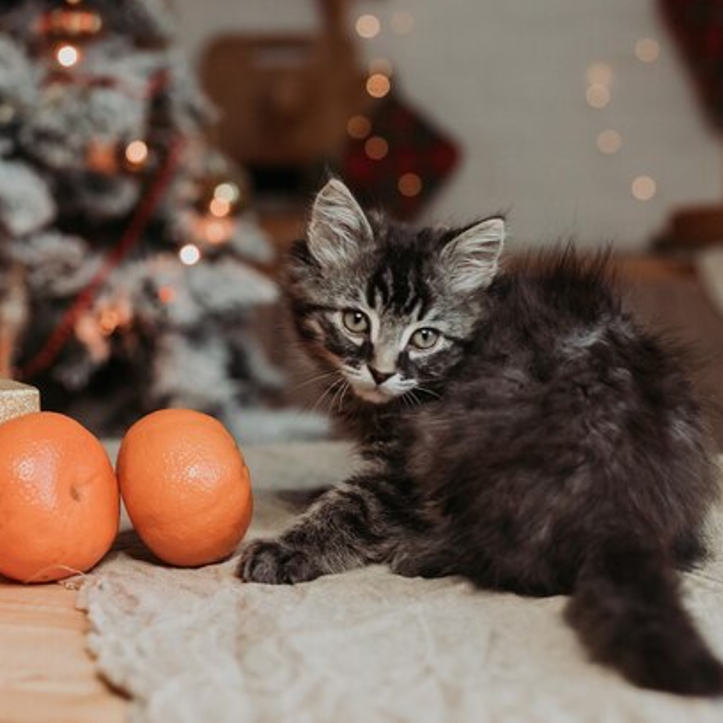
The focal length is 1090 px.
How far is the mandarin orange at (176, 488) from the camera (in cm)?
110.2
